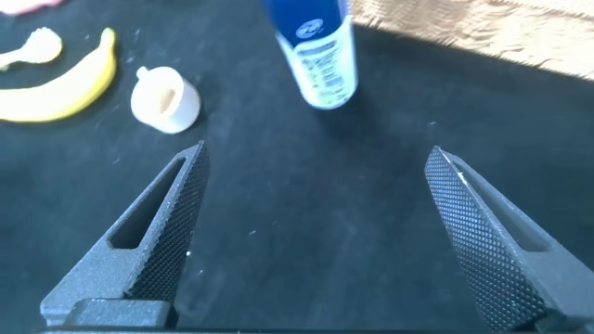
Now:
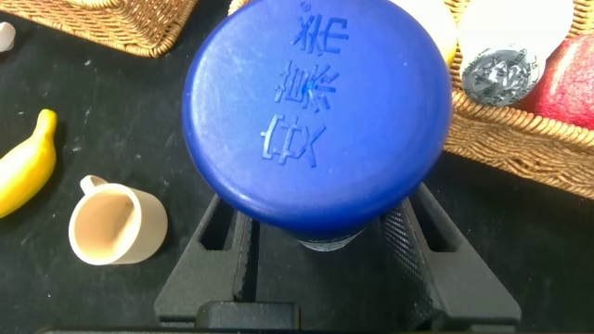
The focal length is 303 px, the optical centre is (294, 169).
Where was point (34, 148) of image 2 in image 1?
[101, 56]
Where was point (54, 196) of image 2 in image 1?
[115, 93]
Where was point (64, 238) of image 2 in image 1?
[126, 120]
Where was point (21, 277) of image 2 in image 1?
[97, 150]
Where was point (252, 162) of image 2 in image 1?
out of view
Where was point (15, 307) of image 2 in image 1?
[94, 169]
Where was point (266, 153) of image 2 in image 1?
out of view
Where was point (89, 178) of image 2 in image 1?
[143, 67]
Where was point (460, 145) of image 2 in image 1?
[418, 27]
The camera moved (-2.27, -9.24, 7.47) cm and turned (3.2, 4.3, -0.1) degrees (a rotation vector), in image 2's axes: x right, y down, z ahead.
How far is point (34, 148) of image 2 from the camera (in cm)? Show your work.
In image 1: (101, 56)
Lens distortion: small
Corrected for the turn = (101, 56) rotated by (-3.2, -4.3, 0.1) degrees = (72, 69)
Disparity in y = 69 - 148 = -79 px
Pixels from centre = 69 - 169 = -100 px
Depth = (focal length * move down - pixels from centre * move ahead) / disparity = (303 * (-9.24) - (-100) * 7.47) / (-79) = (-2799.72 - (-747)) / (-79) = -2052.72 / (-79) = 26.0 cm
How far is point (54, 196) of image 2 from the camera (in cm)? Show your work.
In image 1: (115, 93)
Lens distortion: small
Corrected for the turn = (115, 93) rotated by (-3.2, -4.3, 0.1) degrees = (86, 107)
Disparity in y = 107 - 196 = -89 px
Pixels from centre = 107 - 169 = -62 px
Depth = (focal length * move down - pixels from centre * move ahead) / disparity = (303 * (-9.24) - (-62) * 7.47) / (-89) = (-2799.72 - (-463.14)) / (-89) = -2336.58 / (-89) = 26.3 cm
